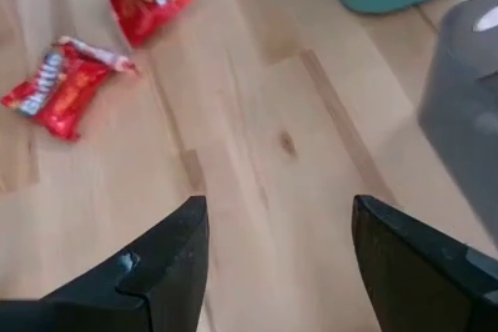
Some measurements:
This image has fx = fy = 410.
Operator: Is the red packet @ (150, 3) to the right of the fingers? Reply YES or NO.
Robot: NO.
Operator: If the gripper travels 10 cm the way it's pointing, do its fingertips pass the point level with the red packet? Reply YES or NO.
Robot: NO.
